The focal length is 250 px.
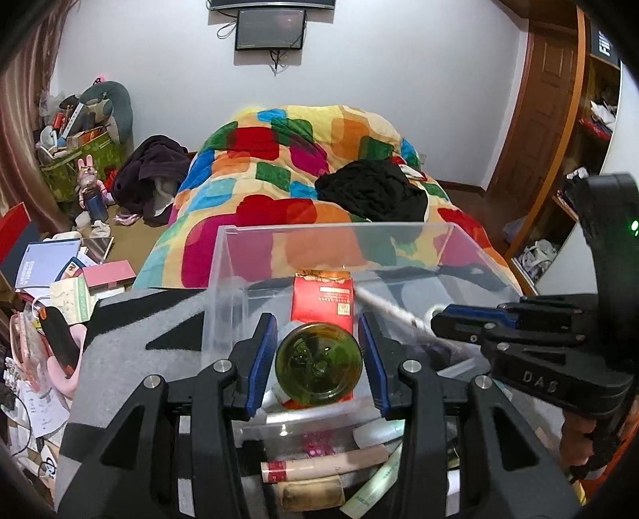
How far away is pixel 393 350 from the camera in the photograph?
0.282ft

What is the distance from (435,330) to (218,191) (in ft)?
1.768

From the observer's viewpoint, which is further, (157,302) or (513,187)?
(513,187)

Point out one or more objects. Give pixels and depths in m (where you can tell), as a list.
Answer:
- red packet (322, 298): 0.215 m
- colourful quilt (280, 160): 0.666 m
- clear plastic bin (340, 230)
- round green bottle (318, 363): 0.099 m
- slim white tube (383, 310): 0.225 m
- black garment (372, 190): 0.625 m

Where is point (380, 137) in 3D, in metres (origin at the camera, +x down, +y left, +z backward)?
(-0.433, -0.218, -0.792)

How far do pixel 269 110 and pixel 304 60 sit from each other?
2.739 feet

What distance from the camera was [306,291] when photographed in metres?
0.217

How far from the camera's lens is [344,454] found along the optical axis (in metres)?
0.119

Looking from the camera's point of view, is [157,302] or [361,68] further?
[361,68]

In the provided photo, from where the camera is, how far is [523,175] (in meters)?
1.486

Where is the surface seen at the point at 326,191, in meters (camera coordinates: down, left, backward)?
(-0.171, -0.017, -0.623)

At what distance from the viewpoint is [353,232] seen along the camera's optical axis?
23.1 cm

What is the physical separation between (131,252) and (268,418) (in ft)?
2.497

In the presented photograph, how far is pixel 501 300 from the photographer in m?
0.192

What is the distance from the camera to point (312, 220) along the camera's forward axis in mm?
459

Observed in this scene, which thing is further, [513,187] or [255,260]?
[513,187]

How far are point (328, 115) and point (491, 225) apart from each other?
170.8 cm

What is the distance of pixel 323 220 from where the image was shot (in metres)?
0.464
